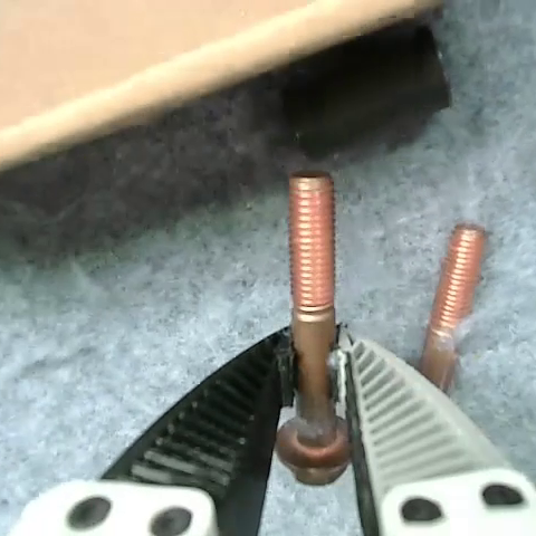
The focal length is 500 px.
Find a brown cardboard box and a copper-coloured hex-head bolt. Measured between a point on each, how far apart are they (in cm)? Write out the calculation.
Brown cardboard box: at (65, 72), depth: about 11.8 cm
Copper-coloured hex-head bolt: at (460, 276), depth: about 13.3 cm
Difference across the image: about 10.8 cm
Depth difference = 13.3 - 11.8 = 1.5 cm
Distance = sqrt(difference across the image^2 + depth difference^2) = sqrt(10.8^2 + 1.5^2) = 10.9 cm
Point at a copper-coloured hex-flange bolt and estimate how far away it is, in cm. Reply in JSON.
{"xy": [314, 446], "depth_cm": 12.4}
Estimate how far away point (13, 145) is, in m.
0.078
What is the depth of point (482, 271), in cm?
13.9
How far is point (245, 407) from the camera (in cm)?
10.2
